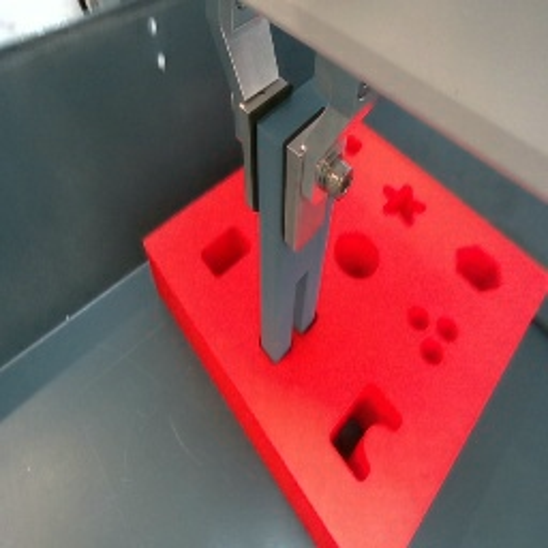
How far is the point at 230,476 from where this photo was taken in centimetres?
23.1

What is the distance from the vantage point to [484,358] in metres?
0.22

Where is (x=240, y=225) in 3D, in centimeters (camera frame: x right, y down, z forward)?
(-2.2, -2.9, 27.0)

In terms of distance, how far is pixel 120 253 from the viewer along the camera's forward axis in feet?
0.98

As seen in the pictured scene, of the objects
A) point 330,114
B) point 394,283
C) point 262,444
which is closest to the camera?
point 330,114

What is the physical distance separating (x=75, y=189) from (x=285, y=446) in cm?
21.1

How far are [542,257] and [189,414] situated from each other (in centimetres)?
31.6

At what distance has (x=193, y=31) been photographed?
276 millimetres

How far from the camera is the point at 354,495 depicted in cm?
18.3

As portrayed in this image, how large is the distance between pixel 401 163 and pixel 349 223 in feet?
0.27

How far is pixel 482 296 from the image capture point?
0.25 meters

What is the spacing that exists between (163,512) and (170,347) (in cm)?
9.2

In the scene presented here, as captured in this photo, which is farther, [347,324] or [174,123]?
[174,123]

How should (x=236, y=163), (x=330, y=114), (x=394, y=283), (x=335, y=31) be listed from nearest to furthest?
1. (x=335, y=31)
2. (x=330, y=114)
3. (x=394, y=283)
4. (x=236, y=163)

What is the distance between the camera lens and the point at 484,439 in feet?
0.81

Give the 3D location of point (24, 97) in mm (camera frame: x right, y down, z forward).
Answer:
(-160, -87, 218)

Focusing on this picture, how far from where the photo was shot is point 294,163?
0.12 metres

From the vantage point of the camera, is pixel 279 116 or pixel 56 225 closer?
pixel 279 116

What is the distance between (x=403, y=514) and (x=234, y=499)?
0.11m

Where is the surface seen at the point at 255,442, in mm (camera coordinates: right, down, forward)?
(-8, 86, 227)

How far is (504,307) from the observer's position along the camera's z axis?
0.24 metres

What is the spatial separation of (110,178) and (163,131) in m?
0.05

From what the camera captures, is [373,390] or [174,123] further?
[174,123]
